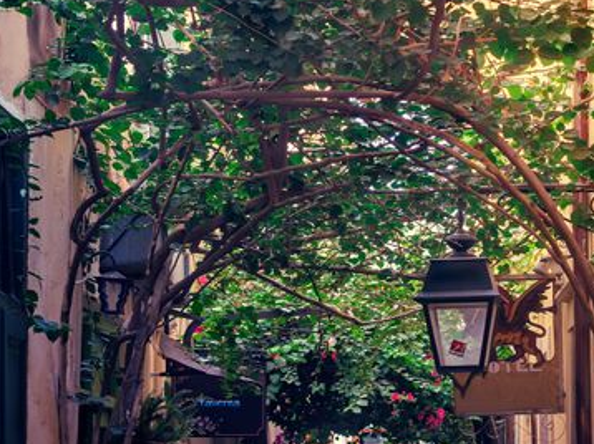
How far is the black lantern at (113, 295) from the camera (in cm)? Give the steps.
Endpoints: (113, 271), (113, 315)
Real size ~ 33.5 cm
Size in pixels = 315 - 271 = 44 px
Focal length ~ 1690 px
Depth = focal length * real size / size in pixels = 1690 * 33.5 / 44 = 1286.7 cm
